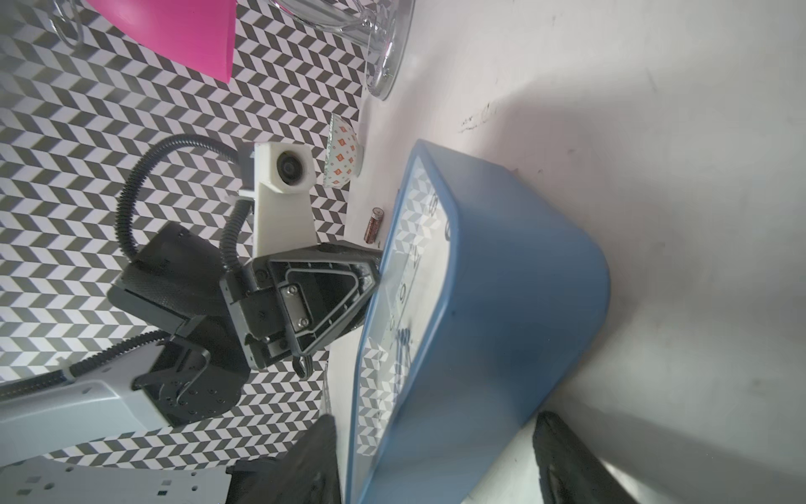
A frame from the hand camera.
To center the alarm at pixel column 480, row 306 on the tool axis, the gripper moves 0.6 inches right and 1.9 inches up.
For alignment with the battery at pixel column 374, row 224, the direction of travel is left.
